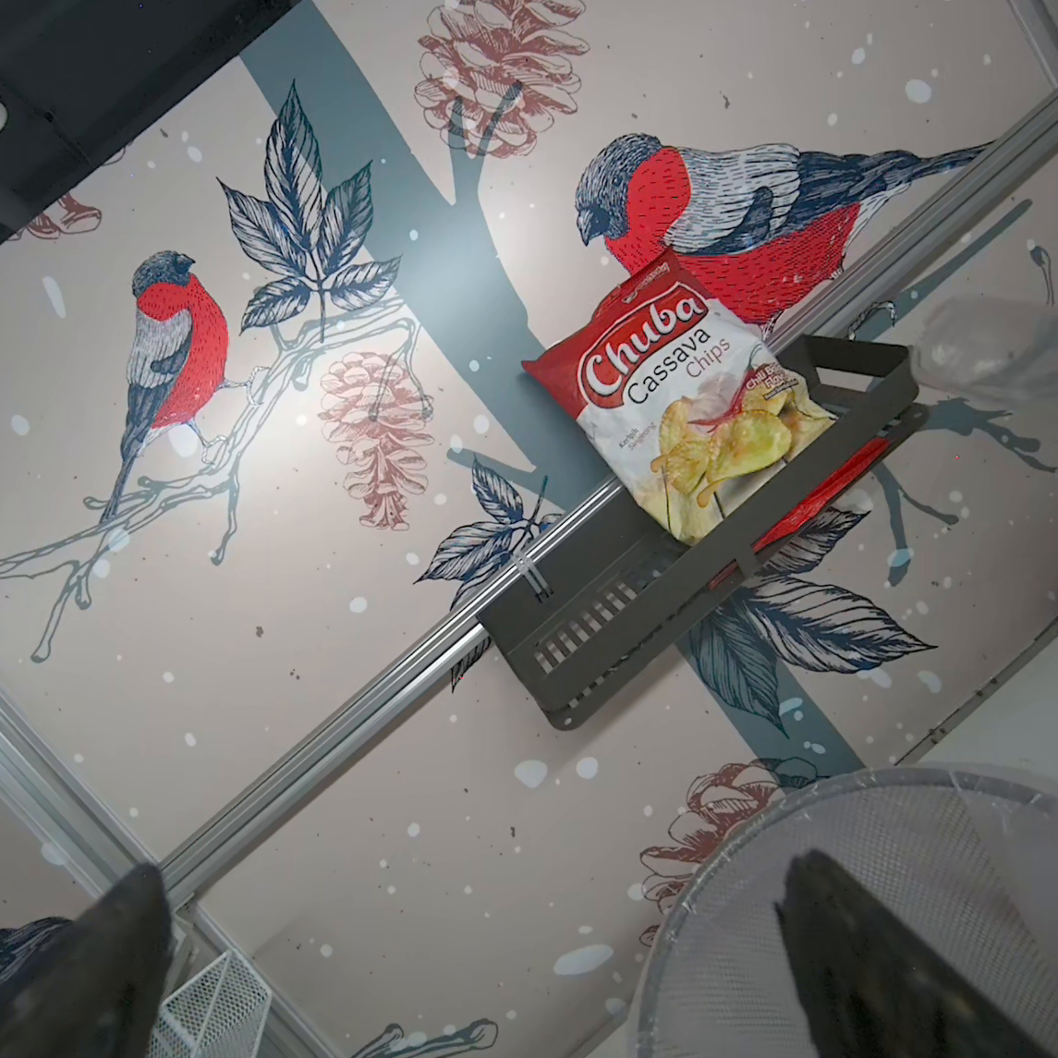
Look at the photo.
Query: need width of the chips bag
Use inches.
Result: 8.8 inches
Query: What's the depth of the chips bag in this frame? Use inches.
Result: 21.7 inches
